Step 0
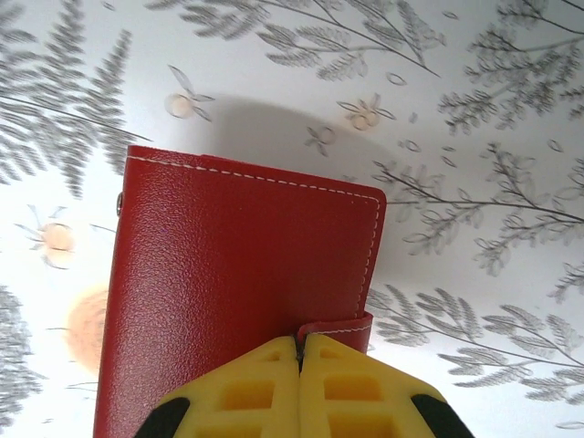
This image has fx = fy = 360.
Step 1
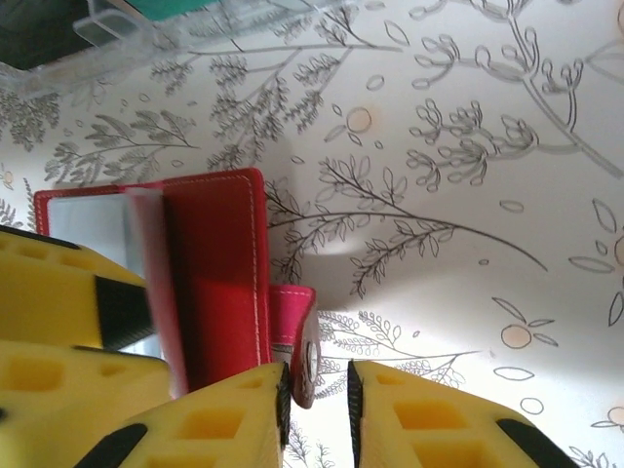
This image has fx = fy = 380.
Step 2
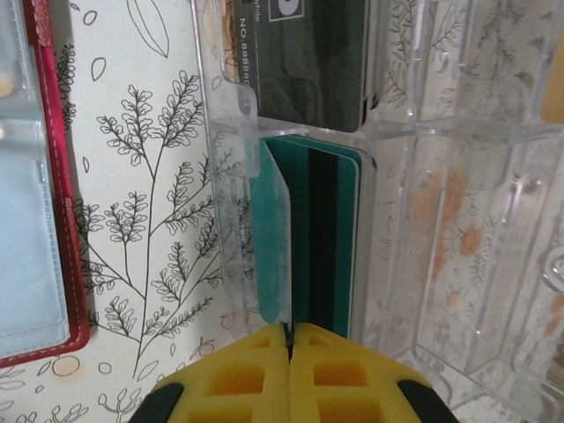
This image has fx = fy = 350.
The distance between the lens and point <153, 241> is 13 centimetres.
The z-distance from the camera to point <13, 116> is 9 centimetres.
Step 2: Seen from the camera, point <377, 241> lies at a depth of 18 centimetres.
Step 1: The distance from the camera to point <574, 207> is 11 centimetres.
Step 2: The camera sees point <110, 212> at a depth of 12 centimetres.
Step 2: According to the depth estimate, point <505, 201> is 23 centimetres from the camera.
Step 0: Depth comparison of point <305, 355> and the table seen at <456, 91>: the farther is the table seen at <456, 91>.
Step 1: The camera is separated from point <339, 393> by 15 centimetres.
